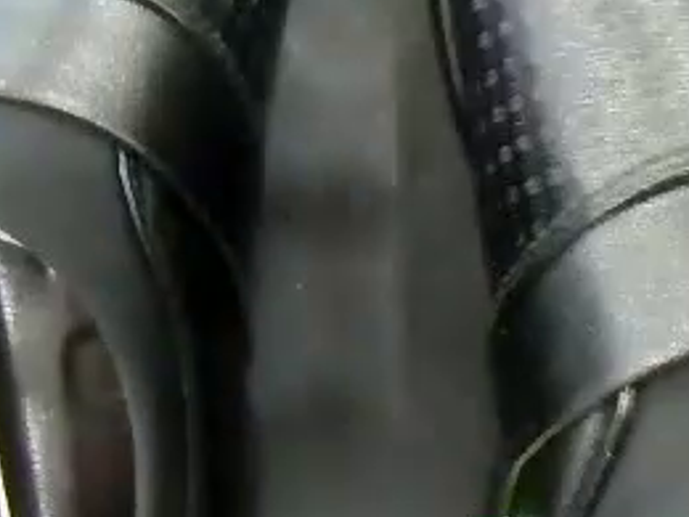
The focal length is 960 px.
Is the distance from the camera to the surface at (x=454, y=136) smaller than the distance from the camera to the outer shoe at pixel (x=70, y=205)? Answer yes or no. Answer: no
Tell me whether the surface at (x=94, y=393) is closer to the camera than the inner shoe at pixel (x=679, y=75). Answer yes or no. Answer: no
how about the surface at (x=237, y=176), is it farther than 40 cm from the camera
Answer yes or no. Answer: no
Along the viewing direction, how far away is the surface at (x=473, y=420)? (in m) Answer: 0.219 m
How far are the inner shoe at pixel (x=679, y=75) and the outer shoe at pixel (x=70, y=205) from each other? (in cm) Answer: 8.6 cm
